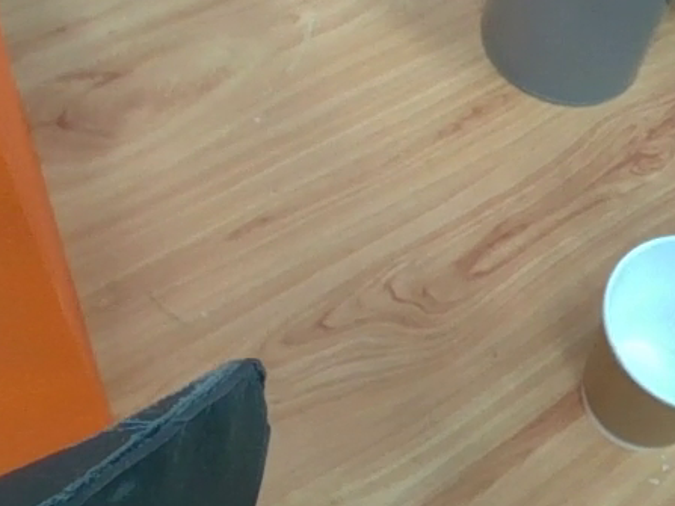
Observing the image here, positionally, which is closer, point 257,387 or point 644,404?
point 257,387

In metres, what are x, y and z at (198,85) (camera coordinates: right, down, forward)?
(-0.074, -0.094, 0.583)

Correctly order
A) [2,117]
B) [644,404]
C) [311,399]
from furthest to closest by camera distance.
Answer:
[311,399]
[644,404]
[2,117]

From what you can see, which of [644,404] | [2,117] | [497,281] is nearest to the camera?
[2,117]

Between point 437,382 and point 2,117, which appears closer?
point 2,117

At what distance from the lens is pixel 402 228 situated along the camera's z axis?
1.780 ft

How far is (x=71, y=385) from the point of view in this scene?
0.391 meters

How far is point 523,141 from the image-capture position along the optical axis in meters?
0.577

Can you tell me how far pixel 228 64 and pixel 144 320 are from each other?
16.7 centimetres

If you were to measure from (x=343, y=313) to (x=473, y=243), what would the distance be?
83 millimetres

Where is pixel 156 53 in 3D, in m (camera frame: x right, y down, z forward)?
(-0.099, -0.113, 0.592)

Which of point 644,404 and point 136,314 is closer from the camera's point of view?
point 644,404

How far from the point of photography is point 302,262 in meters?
0.530

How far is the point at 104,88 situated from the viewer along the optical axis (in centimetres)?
57.9

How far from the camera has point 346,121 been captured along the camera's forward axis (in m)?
0.577

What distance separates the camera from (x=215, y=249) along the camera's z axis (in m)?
0.531

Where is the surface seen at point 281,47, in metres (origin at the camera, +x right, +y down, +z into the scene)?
(-0.030, -0.121, 0.601)

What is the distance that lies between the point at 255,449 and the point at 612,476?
1.213 ft

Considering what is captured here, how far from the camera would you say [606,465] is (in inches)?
18.84

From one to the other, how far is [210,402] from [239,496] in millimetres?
18

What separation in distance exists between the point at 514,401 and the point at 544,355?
32mm

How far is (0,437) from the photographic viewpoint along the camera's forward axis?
16.12 inches

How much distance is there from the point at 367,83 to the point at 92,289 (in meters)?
0.195
